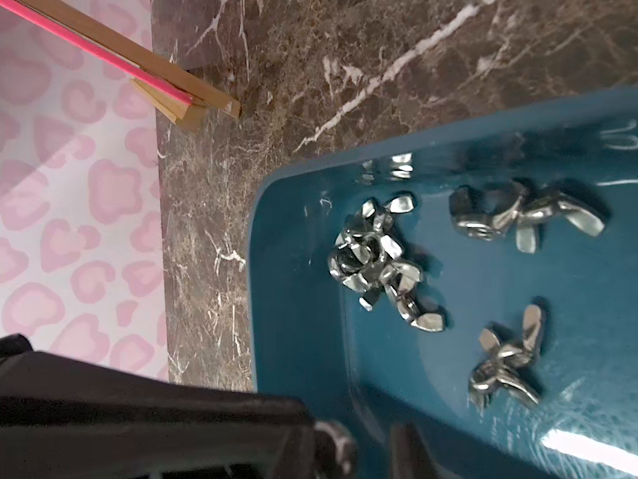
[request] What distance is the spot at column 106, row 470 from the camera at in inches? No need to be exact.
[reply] 4 in.
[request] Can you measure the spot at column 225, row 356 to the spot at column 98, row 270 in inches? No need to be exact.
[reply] 13 in.
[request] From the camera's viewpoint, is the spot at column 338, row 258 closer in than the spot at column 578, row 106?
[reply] No.
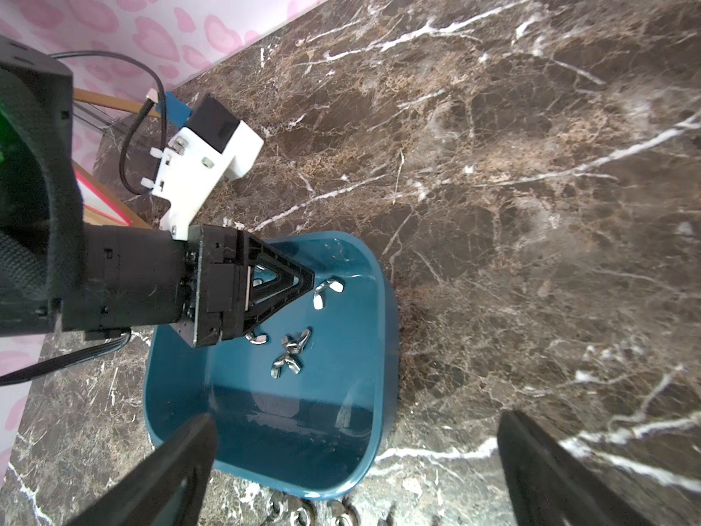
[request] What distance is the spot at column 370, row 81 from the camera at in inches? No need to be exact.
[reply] 13 in.
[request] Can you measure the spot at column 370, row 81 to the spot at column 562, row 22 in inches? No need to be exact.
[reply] 7 in.
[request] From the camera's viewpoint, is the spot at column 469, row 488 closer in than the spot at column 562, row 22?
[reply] Yes.
